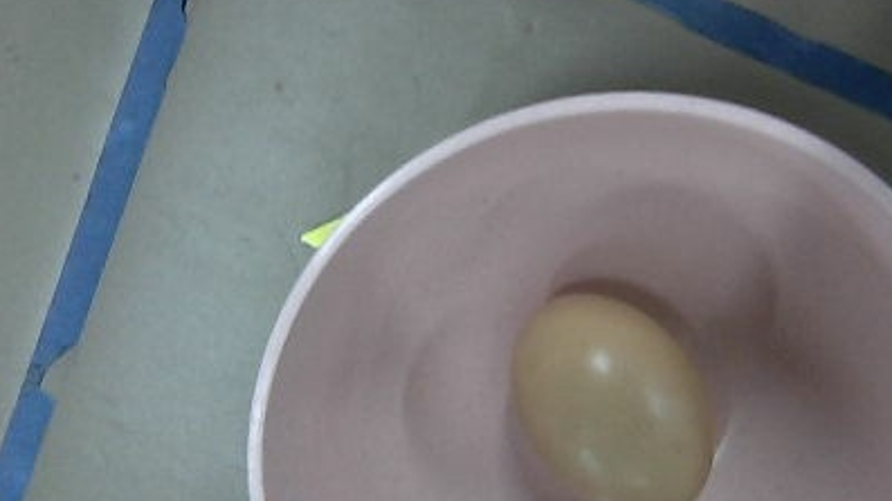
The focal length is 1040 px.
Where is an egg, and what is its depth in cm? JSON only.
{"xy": [614, 407], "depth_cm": 23.1}
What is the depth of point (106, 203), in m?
0.257
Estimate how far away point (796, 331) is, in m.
0.241
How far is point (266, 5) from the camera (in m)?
0.246
